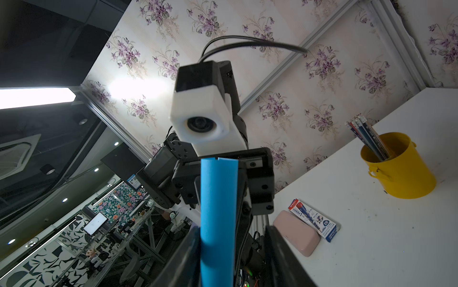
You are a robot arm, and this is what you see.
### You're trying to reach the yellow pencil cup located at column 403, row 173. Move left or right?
right

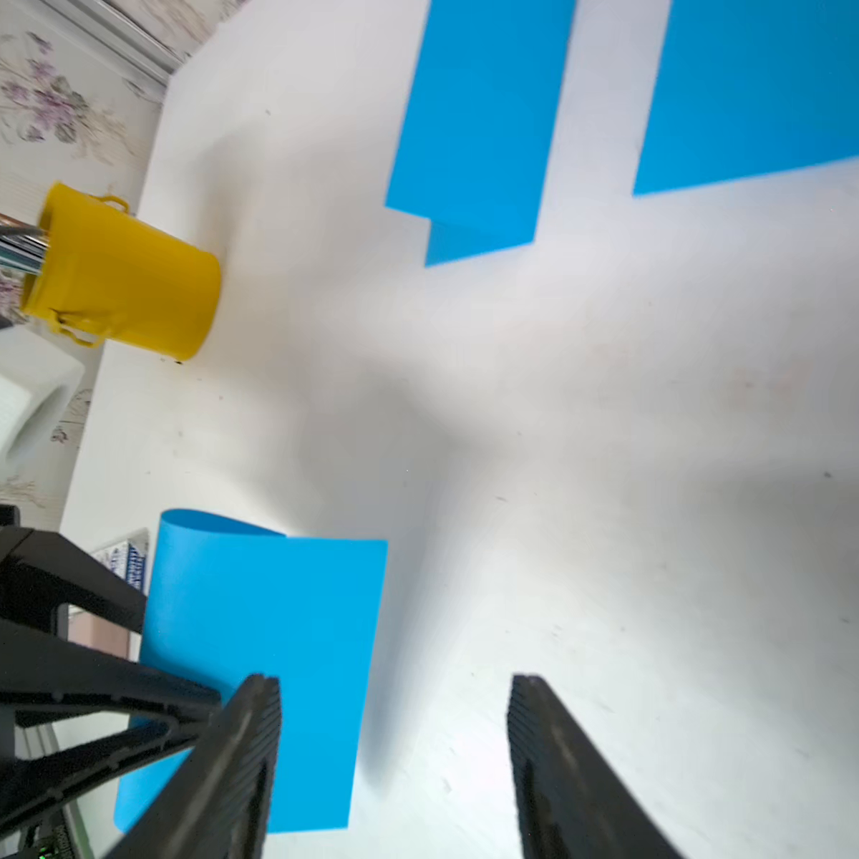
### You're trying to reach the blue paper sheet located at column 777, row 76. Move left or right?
right

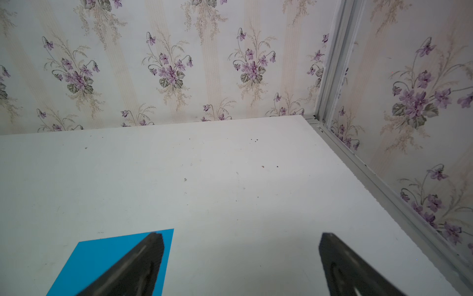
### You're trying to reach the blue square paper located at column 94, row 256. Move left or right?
left

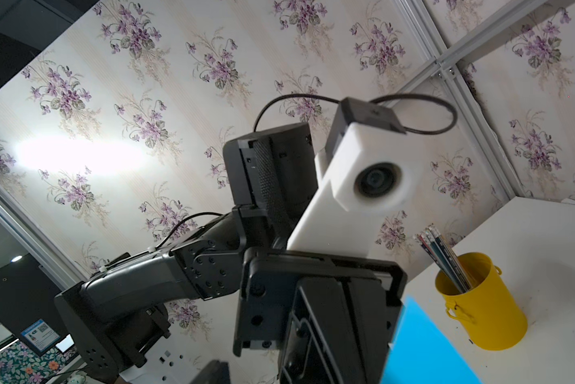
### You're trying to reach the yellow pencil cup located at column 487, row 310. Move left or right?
right

